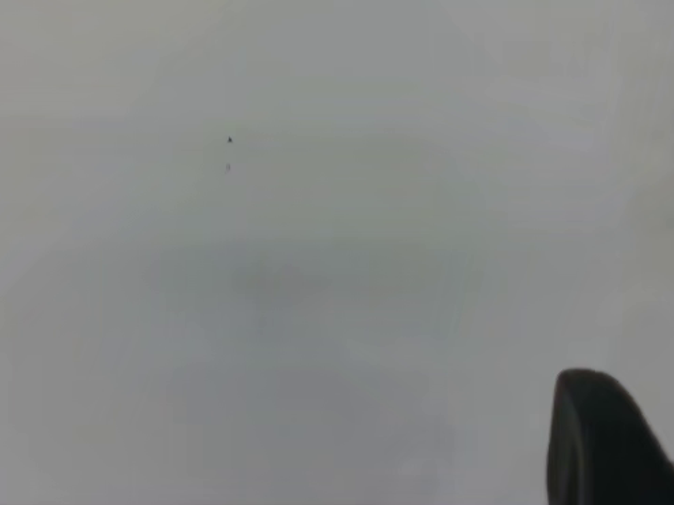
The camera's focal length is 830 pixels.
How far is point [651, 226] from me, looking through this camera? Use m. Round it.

about 0.52 metres

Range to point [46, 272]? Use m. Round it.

about 0.52 metres

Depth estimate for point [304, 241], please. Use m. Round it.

about 0.52 metres

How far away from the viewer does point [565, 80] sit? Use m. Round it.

about 0.57 metres

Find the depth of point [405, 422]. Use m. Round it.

about 0.47 metres

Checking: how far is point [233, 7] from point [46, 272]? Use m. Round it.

about 0.23 metres

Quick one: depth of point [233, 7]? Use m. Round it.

about 0.61 metres

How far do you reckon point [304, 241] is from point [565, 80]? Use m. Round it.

about 0.22 metres

